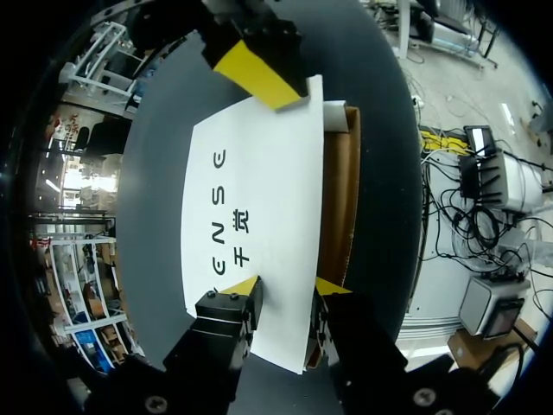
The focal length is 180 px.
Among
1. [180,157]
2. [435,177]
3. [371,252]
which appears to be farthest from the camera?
[435,177]

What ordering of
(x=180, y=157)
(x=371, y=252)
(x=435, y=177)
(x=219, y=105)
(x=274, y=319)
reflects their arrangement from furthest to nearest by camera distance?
(x=435, y=177) → (x=180, y=157) → (x=219, y=105) → (x=371, y=252) → (x=274, y=319)

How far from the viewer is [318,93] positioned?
86 mm

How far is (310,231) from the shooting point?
0.298 feet

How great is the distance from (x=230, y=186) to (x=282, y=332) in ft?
0.344

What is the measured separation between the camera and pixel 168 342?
26.4 centimetres

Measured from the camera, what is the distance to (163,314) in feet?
0.849

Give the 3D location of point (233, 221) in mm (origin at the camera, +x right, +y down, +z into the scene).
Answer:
(-34, 5, 119)

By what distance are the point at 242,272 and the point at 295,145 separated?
3.42 inches

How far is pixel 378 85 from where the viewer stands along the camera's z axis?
0.406ft

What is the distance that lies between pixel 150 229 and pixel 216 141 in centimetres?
25.0

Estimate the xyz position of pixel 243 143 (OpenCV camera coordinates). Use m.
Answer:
(-0.028, -0.048, 0.115)

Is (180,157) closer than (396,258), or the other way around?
(396,258)

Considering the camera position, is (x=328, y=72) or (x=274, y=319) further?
(x=328, y=72)

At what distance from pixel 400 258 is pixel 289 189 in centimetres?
10.3

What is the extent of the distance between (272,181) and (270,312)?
82 mm

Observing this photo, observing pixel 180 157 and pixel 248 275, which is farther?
pixel 180 157

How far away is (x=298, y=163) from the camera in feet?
0.307

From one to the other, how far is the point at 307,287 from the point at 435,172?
87.0 cm

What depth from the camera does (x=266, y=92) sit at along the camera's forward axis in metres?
0.074

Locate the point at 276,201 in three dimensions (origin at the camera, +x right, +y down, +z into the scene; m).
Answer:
(-0.005, -0.007, 0.101)

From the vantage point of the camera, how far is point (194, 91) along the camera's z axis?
23.8 centimetres

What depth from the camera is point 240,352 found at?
5.6 centimetres
